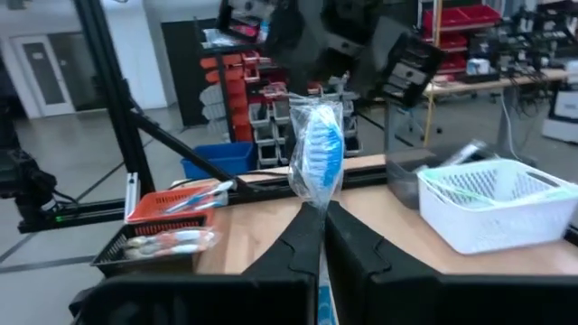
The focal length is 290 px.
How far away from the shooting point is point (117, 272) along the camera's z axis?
0.435 metres

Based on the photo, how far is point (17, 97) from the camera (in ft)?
15.082

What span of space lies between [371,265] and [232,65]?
8.276 ft

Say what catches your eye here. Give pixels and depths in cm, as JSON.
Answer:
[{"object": "wrapped toothbrush", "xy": [318, 162], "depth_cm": 10.1}]

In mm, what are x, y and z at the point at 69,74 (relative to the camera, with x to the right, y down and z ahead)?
(-3537, -1431, 4613)

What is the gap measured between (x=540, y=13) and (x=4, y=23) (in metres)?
7.039

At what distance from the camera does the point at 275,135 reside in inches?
92.31

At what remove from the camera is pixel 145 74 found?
190.48 inches

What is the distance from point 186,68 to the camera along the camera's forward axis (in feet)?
14.898

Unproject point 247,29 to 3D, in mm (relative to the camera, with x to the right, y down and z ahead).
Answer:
(-35, -111, 239)

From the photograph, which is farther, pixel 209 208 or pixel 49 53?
pixel 49 53

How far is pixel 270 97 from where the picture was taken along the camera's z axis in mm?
2292

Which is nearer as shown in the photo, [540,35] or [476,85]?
[476,85]

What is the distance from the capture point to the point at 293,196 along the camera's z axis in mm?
675

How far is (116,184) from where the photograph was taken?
2933 millimetres

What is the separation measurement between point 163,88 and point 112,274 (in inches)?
201.30

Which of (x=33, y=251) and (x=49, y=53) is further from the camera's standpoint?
(x=49, y=53)

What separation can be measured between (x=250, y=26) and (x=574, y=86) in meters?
3.764
